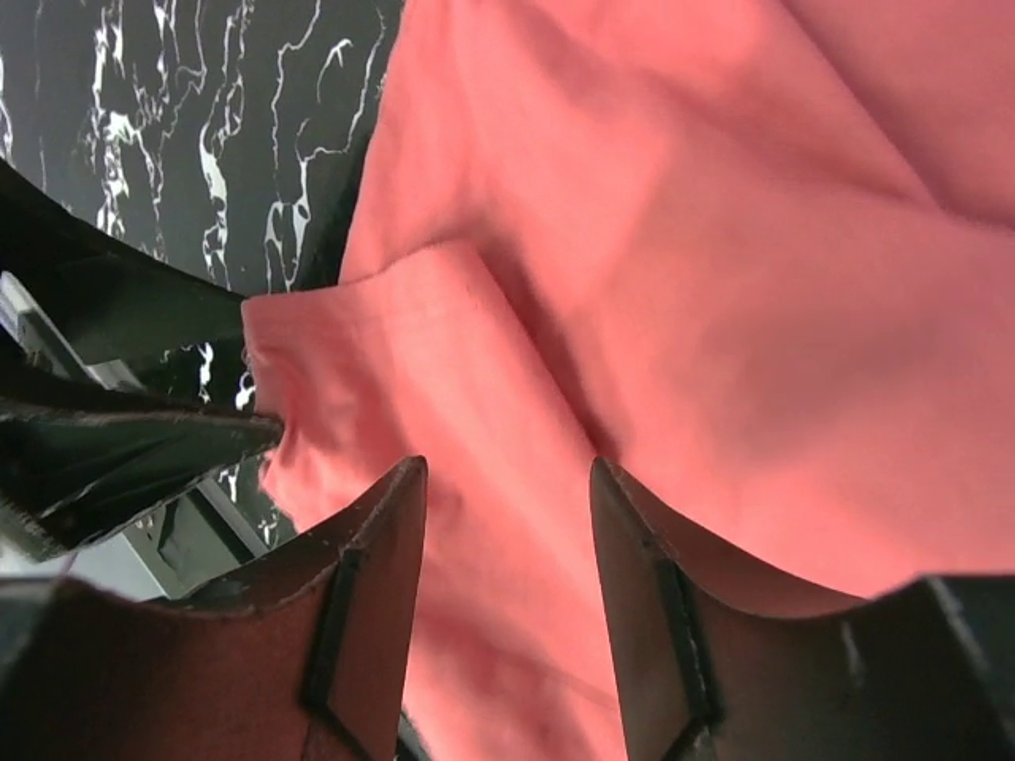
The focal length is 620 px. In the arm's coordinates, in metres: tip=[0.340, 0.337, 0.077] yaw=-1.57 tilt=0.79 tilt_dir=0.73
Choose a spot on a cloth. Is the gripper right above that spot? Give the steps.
Cloth: at (692, 241)
Going straight down, the gripper lands at: (610, 402)
Error right in the picture: about 0.024 m
Error up in the picture: about 0.050 m
Picture right, in the arm's axes = (cos(yaw), sin(yaw)) = (cos(-1.57), sin(-1.57)) = (0.001, -1.000)
Picture up, in the arm's axes = (-sin(yaw), cos(yaw)) = (1.000, 0.001)
Move = error right * picture right + error up * picture up = 0.024 * (0.001, -1.000) + 0.050 * (1.000, 0.001) = (0.050, -0.024) m
Goal = tip + move = (0.340, 0.337) + (0.050, -0.024) = (0.390, 0.313) m
Length of the move = sqrt(0.050^2 + (-0.024)^2) = 0.055 m
Lined up (within 0.02 m)? 0.055 >= 0.02, so no
